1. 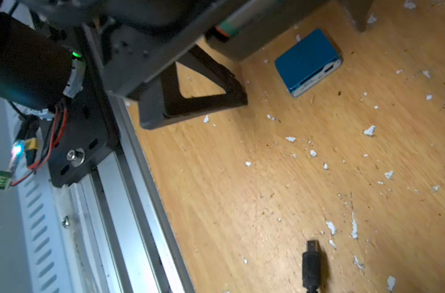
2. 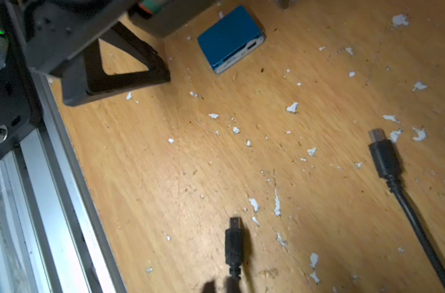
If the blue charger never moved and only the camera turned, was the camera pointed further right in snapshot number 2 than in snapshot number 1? yes
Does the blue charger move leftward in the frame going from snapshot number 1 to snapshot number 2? yes
